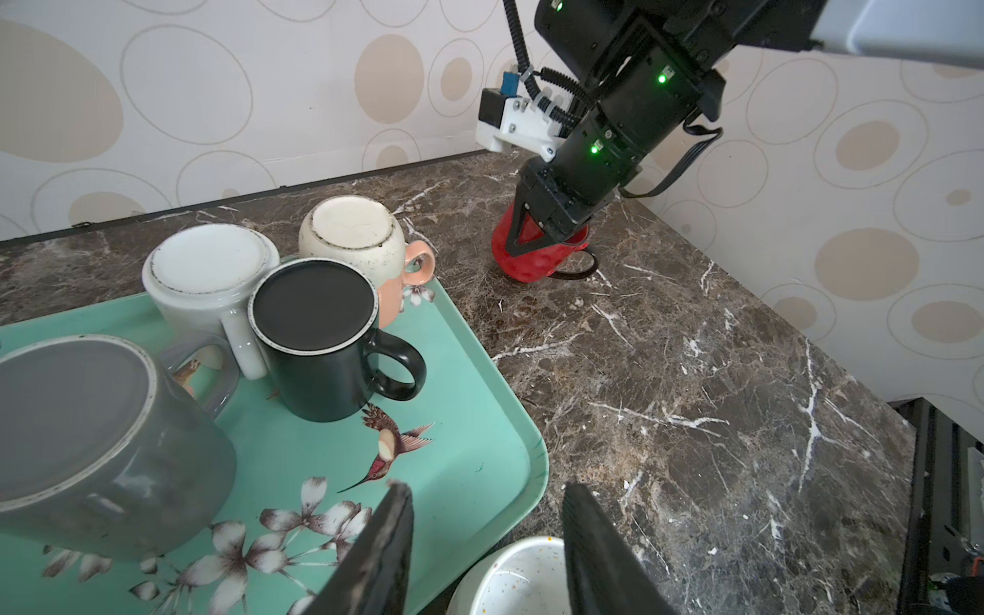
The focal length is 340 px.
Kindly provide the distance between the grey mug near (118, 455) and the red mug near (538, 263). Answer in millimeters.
roughly 336 millimeters
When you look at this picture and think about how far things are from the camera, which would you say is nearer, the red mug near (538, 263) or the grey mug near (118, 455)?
the grey mug
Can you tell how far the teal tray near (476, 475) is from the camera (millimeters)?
roughly 287 millimeters
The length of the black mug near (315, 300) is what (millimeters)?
roughly 117 millimeters
